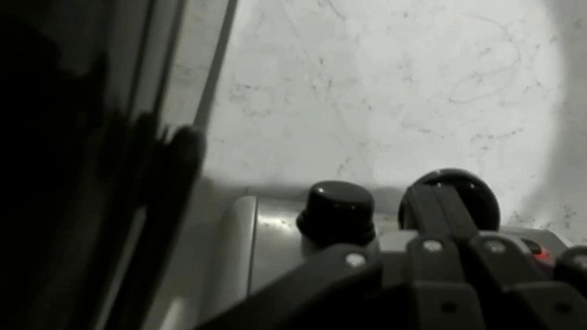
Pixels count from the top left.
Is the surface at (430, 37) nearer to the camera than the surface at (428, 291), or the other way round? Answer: surface at (428, 291)
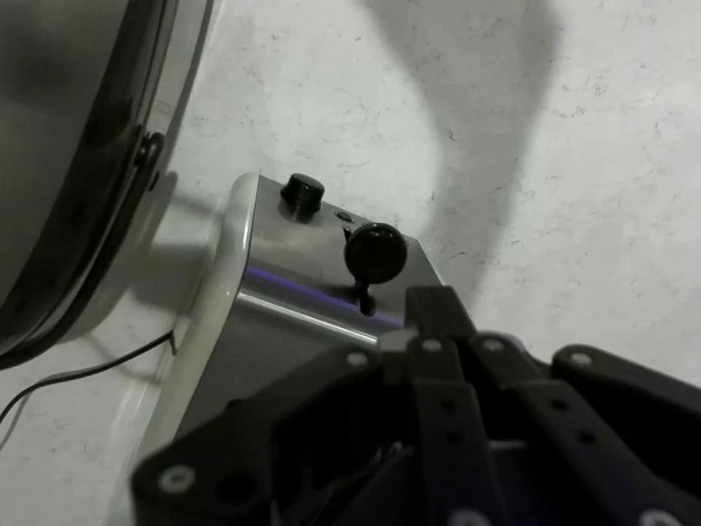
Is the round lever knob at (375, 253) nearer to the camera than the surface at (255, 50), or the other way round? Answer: round lever knob at (375, 253)
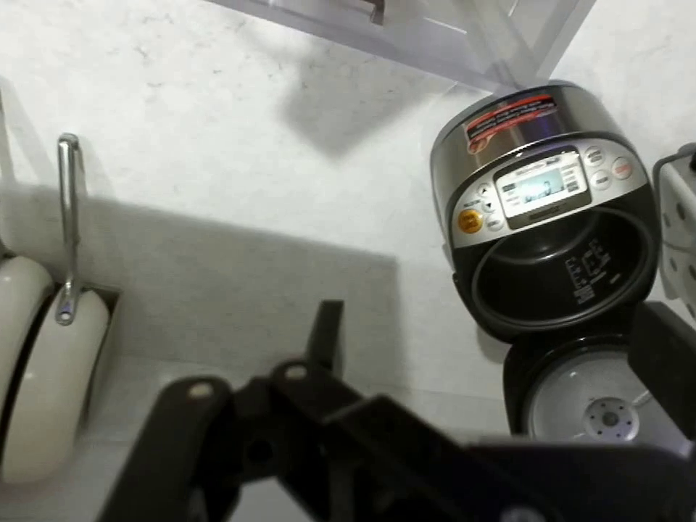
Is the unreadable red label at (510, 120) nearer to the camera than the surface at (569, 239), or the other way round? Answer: unreadable red label at (510, 120)
